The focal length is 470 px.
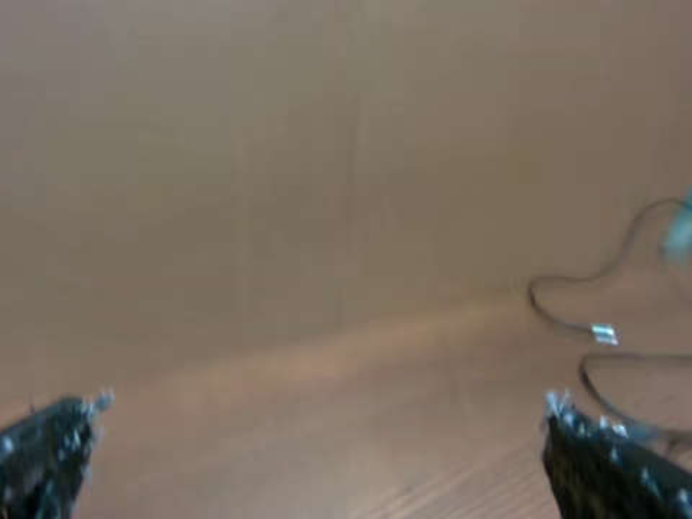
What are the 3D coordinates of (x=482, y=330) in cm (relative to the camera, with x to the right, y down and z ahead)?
(19.7, 10.4, 68.9)

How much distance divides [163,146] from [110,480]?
0.336 meters

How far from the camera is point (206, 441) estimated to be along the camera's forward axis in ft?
1.629

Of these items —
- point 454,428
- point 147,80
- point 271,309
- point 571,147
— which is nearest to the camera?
point 147,80

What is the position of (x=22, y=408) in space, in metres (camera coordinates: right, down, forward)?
(-0.373, 0.172, 0.519)

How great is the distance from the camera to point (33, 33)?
374mm

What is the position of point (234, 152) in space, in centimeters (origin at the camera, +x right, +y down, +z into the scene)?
(-11.8, -11.4, 49.1)

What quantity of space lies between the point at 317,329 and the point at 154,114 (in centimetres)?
35.3

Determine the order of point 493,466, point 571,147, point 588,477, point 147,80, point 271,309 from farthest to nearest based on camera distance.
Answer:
point 571,147, point 271,309, point 493,466, point 147,80, point 588,477

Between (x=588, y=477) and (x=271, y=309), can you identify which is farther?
(x=271, y=309)

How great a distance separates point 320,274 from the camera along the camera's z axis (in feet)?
2.021

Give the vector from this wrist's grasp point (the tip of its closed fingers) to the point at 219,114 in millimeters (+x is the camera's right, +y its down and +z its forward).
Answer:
(-122, -180, 371)

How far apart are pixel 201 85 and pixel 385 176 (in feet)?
0.799

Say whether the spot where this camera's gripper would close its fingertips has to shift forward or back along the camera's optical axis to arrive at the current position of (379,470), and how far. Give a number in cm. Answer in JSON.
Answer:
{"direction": "forward", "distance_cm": 38.3}

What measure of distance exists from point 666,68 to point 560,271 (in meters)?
0.339

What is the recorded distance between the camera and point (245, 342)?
2.028 feet

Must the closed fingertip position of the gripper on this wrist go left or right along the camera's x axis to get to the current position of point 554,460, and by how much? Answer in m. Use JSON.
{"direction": "right", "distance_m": 0.047}

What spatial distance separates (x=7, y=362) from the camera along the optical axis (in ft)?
1.630

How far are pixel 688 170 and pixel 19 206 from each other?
99.5cm

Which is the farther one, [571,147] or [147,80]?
[571,147]

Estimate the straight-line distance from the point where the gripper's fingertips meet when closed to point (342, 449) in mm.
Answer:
437

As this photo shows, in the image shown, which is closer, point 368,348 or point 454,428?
point 454,428

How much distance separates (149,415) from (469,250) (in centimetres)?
48.7

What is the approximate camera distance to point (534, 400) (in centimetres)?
57.5

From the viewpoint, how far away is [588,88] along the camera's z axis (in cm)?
64.9

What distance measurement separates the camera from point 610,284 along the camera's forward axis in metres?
0.821

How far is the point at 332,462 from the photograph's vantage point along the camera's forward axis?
1.591 ft
